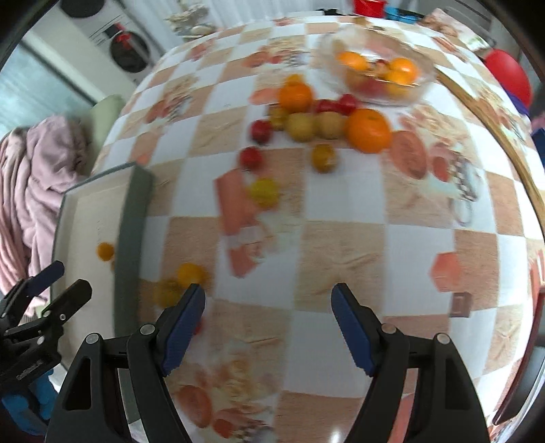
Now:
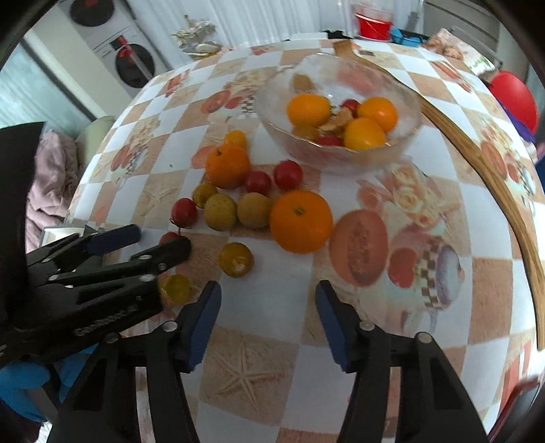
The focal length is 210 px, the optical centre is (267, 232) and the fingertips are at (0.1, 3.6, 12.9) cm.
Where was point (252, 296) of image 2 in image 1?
[340, 188]
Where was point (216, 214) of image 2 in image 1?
[301, 125]
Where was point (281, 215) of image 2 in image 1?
[358, 121]
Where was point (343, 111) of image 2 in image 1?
[377, 65]
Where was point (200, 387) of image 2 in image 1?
[294, 293]
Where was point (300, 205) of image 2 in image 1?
[371, 116]
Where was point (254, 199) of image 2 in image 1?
[331, 114]
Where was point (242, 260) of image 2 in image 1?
[330, 158]
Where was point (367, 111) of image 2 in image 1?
[394, 67]
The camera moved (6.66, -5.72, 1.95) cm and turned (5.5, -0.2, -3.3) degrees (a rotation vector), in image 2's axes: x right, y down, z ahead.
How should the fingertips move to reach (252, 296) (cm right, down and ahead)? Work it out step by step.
In image 1: (340, 188)
Lens distortion: small
With the camera's turn undone = (340, 188) rotated by (-5.5, 0.2, 3.3) degrees = (342, 213)
Shift in x = 342 - 252 = 90 px
Pixels from centre = 342 - 267 = 75 px
Depth = (focal length × move right - pixels from centre × move ahead) / shift = (210 × 6.66 - 75 × 1.95) / 90 = (1398.6 - 146.25) / 90 = 1252.35 / 90 = 13.9 cm
Right of the camera = (x - centre x) × depth / focal length = (252 - 267) × 13.9 / 210 = -1.0 cm
Down from the camera = (y - centre y) × depth / focal length = (296 - 232) × 13.9 / 210 = 4.2 cm
From the fingertips = (right, down, depth) - fingertips = (-1.0, 4.2, 13.9) - (0.1, 3.6, 12.9) = (-1.1, 0.6, 1.0) cm
Between the fingers? maybe
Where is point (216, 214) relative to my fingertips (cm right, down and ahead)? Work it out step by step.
In image 1: (301, 125)
Lens distortion: noticeable, but triangulation still works here
With the camera's turn undone = (301, 125) rotated by (-5.5, 0.2, 3.3) degrees = (306, 151)
Shift in x = 306 - 216 = 90 px
Pixels from centre = 306 - 267 = 39 px
Depth = (focal length × move right - pixels from centre × move ahead) / shift = (210 × 6.66 - 39 × 1.95) / 90 = (1398.6 - 76.05) / 90 = 1322.55 / 90 = 14.7 cm
Right of the camera = (x - centre x) × depth / focal length = (216 - 267) × 14.7 / 210 = -3.6 cm
Down from the camera = (y - centre y) × depth / focal length = (214 - 232) × 14.7 / 210 = -1.3 cm
From the fingertips = (right, down, depth) - fingertips = (-3.6, -1.3, 14.7) - (0.1, 3.6, 12.9) = (-3.7, -4.9, 1.8) cm
Between the fingers? no
